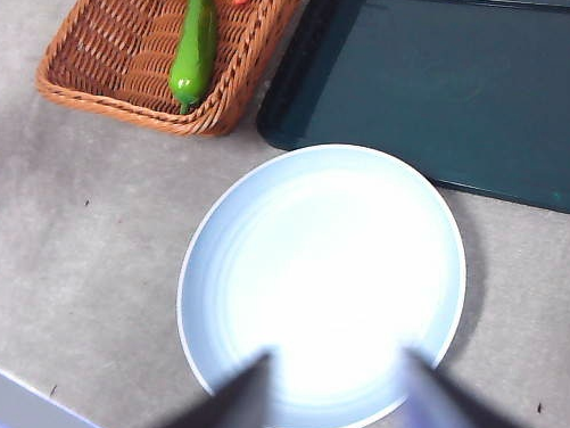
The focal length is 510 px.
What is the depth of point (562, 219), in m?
0.33
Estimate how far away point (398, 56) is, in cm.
40.3
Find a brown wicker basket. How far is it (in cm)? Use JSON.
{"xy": [108, 57], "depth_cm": 46.7}
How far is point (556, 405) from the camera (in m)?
0.29
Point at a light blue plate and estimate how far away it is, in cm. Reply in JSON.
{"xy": [325, 262], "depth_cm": 36.6}
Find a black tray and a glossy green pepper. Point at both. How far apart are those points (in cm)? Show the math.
Black tray: pixel (505, 93), depth ≈ 36.4 cm
Glossy green pepper: pixel (191, 68), depth ≈ 40.8 cm
Difference across the image ≈ 23.7 cm
Depth difference = 40.8 − 36.4 = 4.4 cm
Total distance = √(difference across the image² + depth difference²) = √(23.7² + 4.4²) = 24.1 cm
